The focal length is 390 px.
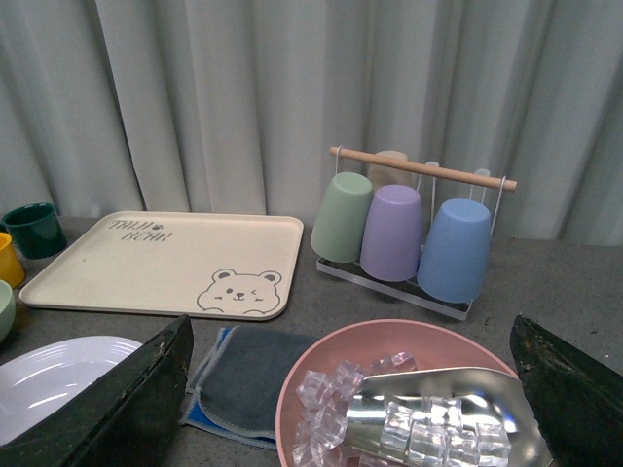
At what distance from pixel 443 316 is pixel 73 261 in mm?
577

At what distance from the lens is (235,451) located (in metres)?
0.358

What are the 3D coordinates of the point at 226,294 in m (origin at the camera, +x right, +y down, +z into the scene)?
(-0.122, 0.080, 0.553)

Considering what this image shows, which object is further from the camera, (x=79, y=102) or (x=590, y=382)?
(x=79, y=102)

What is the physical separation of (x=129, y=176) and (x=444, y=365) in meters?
0.620

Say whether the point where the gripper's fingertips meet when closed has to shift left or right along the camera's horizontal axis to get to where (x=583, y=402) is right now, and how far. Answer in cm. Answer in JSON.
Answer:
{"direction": "right", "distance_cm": 4.6}

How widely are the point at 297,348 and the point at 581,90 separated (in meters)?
0.553

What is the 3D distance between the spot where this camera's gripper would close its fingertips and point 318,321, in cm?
41.6

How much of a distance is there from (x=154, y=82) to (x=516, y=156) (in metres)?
0.612

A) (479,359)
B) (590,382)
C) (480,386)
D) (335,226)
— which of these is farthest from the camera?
(335,226)

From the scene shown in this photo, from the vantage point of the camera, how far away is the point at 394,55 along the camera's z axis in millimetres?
576

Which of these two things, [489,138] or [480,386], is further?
[489,138]

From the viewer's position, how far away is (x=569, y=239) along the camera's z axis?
70.2 centimetres

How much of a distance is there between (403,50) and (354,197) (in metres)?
0.253

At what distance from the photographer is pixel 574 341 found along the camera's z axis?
47.4cm

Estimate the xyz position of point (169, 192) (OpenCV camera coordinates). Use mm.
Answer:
(-263, -86, 716)

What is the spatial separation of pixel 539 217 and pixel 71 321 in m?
0.759

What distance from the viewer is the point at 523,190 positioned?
67.7 cm

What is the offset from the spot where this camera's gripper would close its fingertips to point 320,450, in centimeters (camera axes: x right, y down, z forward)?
(-0.1, 14.1, 19.5)

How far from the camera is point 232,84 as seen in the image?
1.923 feet

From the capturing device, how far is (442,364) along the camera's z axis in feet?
1.186

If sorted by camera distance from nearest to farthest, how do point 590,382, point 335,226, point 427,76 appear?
1. point 590,382
2. point 335,226
3. point 427,76

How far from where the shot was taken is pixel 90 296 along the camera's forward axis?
1.803 feet

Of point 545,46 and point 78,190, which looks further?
point 78,190

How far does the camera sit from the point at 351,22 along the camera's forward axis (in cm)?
54.2

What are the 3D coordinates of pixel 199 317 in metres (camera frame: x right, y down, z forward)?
(-0.150, 0.106, 0.516)

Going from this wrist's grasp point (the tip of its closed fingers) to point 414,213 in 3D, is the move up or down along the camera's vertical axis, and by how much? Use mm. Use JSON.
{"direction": "up", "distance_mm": 51}
